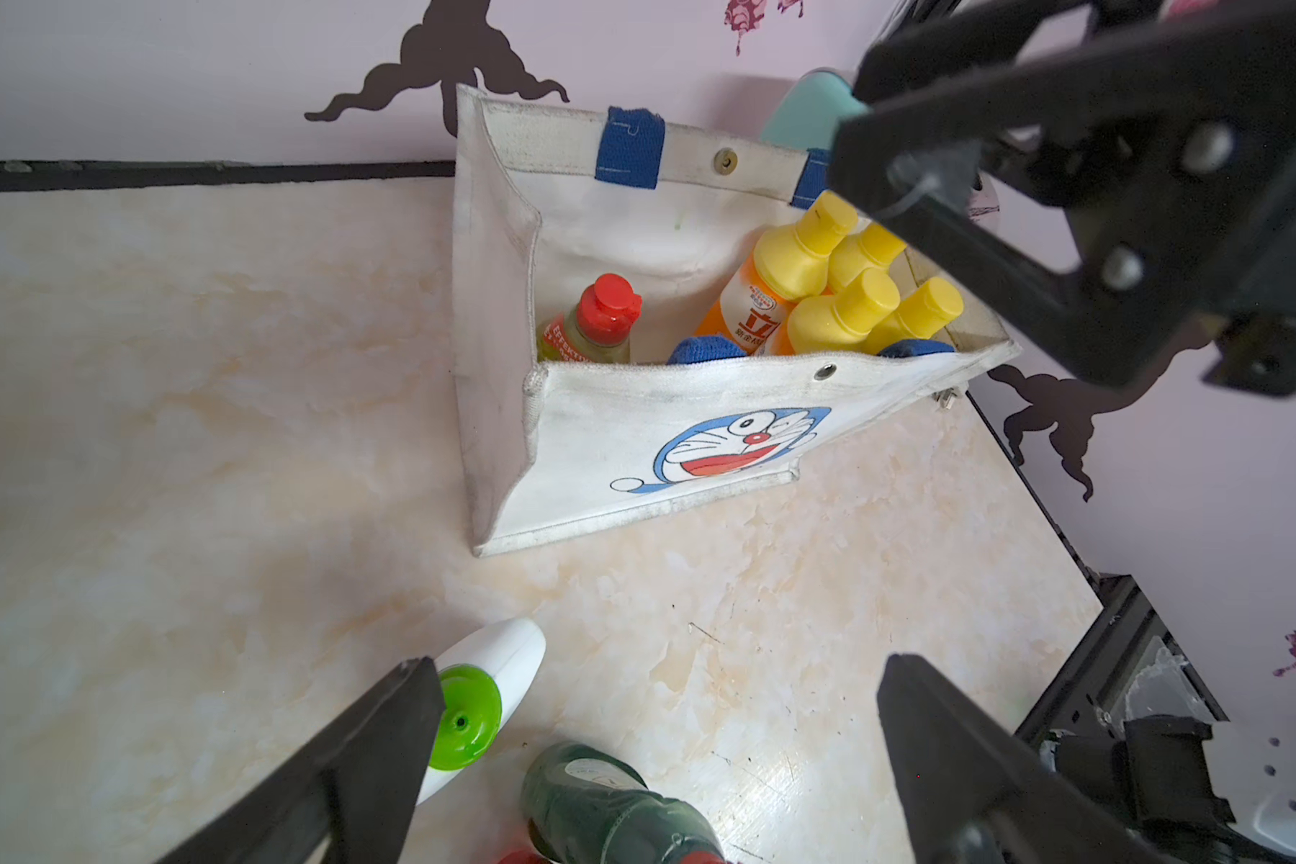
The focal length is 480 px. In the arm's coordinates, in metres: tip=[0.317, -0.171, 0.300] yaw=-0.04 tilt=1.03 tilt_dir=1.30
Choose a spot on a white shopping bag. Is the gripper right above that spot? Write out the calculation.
White shopping bag: at (595, 445)
Spot straight below the gripper: (507, 703)
Gap right in the picture ≈ 0.011 m
Gap up in the picture ≈ 0.106 m
Picture right, in the arm's axes = (cos(yaw), sin(yaw)) = (cos(-0.04), sin(-0.04)) = (0.999, -0.040)
Picture up, in the arm's axes = (-sin(yaw), cos(yaw)) = (0.040, 0.999)
Move = gap right × picture right + gap up × picture up = 0.011 × (0.999, -0.040) + 0.106 × (0.040, 0.999) = (0.015, 0.105) m
New position = tip + move = (0.317, -0.171) + (0.015, 0.105) = (0.332, -0.066) m
Length of the move = √(0.015² + 0.105²) = 0.106 m
Lined up (within 0.02 m)? 0.106 ≥ 0.02, so no
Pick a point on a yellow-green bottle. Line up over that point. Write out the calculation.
Yellow-green bottle: at (932, 307)
Spot straight below the gripper: (507, 703)
Gap right in the picture ≈ 0.198 m
Gap up in the picture ≈ 0.194 m
Picture right, in the arm's axes = (cos(yaw), sin(yaw)) = (cos(-0.04), sin(-0.04)) = (0.999, -0.040)
Picture up, in the arm's axes = (-sin(yaw), cos(yaw)) = (0.040, 0.999)
Move = gap right × picture right + gap up × picture up = 0.198 × (0.999, -0.040) + 0.194 × (0.040, 0.999) = (0.206, 0.186) m
New position = tip + move = (0.317, -0.171) + (0.206, 0.186) = (0.523, 0.015) m
Length of the move = √(0.206² + 0.186²) = 0.278 m
Lined up already (within 0.02 m)? 0.278 ≥ 0.02, so no
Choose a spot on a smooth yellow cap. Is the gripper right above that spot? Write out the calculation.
Smooth yellow cap: at (869, 298)
Spot straight below the gripper: (507, 703)
Gap right in the picture ≈ 0.146 m
Gap up in the picture ≈ 0.183 m
Picture right, in the arm's axes = (cos(yaw), sin(yaw)) = (cos(-0.04), sin(-0.04)) = (0.999, -0.040)
Picture up, in the arm's axes = (-sin(yaw), cos(yaw)) = (0.040, 0.999)
Move = gap right × picture right + gap up × picture up = 0.146 × (0.999, -0.040) + 0.183 × (0.040, 0.999) = (0.153, 0.177) m
New position = tip + move = (0.317, -0.171) + (0.153, 0.177) = (0.470, 0.006) m
Length of the move = √(0.153² + 0.177²) = 0.234 m
Lined up (within 0.02 m)? 0.234 ≥ 0.02, so no
